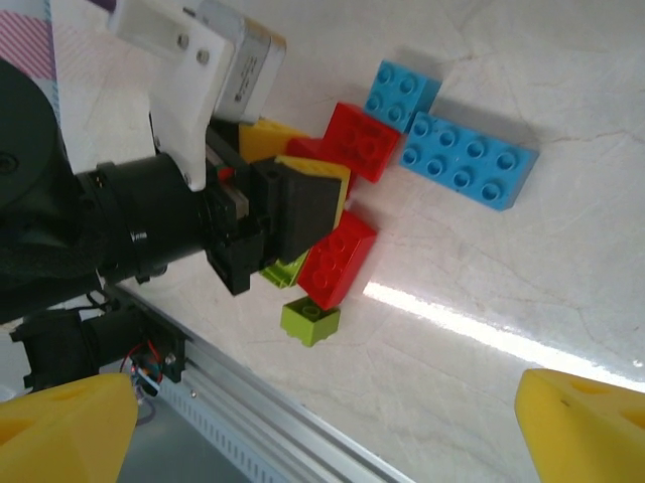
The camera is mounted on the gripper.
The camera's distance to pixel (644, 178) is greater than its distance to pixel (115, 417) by 9 cm.
